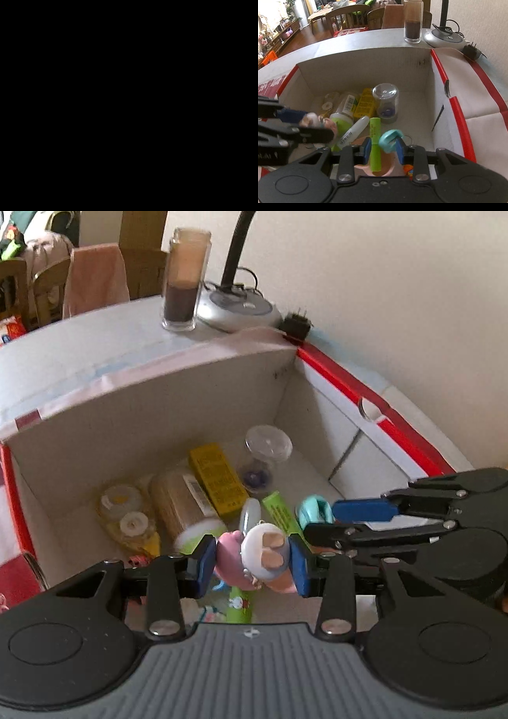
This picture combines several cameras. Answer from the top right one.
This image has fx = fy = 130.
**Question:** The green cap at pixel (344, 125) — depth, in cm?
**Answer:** 20.6

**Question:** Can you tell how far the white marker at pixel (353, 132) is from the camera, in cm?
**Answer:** 19.2

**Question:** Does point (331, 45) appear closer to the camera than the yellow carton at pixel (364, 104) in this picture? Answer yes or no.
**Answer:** no

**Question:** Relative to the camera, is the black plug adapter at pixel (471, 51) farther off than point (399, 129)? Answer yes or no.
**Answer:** yes

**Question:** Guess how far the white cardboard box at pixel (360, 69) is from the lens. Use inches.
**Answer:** 9.7

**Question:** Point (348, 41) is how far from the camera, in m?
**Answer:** 0.482

